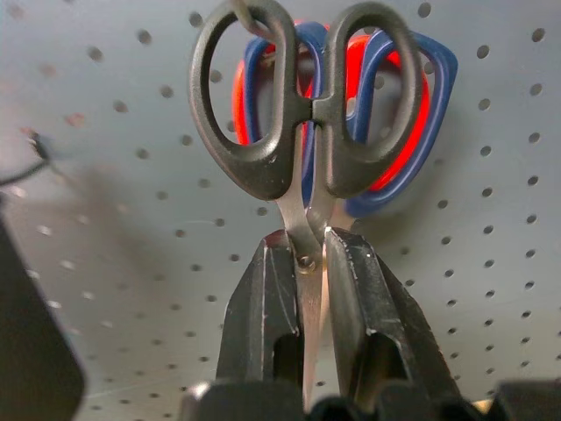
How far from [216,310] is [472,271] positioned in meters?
0.162

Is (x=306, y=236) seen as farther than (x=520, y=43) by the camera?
No

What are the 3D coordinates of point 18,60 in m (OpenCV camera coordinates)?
(-0.118, -0.070, 0.155)

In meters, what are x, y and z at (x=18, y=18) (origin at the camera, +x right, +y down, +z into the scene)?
(-0.113, -0.085, 0.148)

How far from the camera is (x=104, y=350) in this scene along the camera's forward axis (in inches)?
9.58

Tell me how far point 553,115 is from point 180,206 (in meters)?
0.194

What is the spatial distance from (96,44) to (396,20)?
0.435ft

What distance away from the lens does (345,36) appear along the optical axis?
0.083 meters

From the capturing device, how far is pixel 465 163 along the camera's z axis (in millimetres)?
178

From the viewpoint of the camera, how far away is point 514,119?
6.59 inches

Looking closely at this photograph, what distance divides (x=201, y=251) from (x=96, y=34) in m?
0.119

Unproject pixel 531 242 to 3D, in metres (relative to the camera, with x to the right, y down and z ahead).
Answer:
(0.148, 0.017, 0.201)

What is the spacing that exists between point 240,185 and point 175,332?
179 mm

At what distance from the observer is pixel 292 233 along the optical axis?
0.328 feet

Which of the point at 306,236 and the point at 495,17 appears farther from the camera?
the point at 495,17

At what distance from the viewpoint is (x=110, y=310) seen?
225mm

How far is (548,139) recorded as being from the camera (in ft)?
0.565

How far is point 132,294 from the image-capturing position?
0.218m

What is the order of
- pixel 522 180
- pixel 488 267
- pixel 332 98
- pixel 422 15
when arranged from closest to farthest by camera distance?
1. pixel 332 98
2. pixel 422 15
3. pixel 522 180
4. pixel 488 267

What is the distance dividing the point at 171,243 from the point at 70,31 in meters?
0.113

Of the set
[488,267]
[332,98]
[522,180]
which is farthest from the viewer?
[488,267]

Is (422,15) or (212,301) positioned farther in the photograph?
(212,301)

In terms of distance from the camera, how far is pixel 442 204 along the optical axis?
189mm
